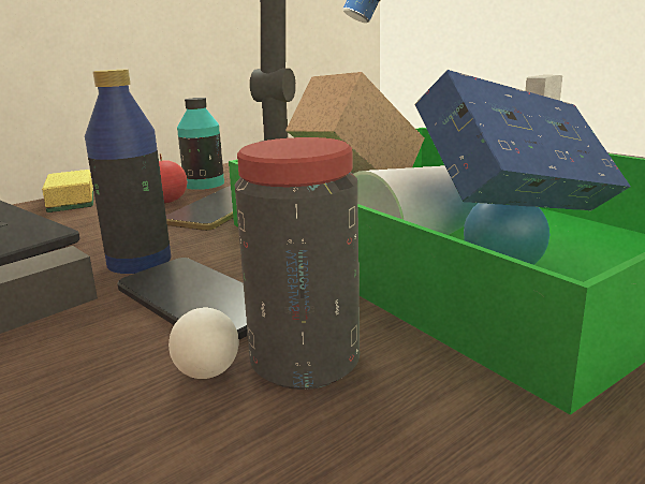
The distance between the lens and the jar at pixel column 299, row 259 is 28.0 cm.
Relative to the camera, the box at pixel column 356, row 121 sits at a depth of 52.1 cm.
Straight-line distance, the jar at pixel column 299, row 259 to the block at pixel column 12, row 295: 24.5 cm.
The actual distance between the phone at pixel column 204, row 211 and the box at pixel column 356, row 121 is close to 21.9 cm.
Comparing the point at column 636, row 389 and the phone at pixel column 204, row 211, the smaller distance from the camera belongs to the point at column 636, row 389.
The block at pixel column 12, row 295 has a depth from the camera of 38.4 cm.
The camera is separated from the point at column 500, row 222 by 41.7 cm.
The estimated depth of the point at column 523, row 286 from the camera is 29.6 cm.
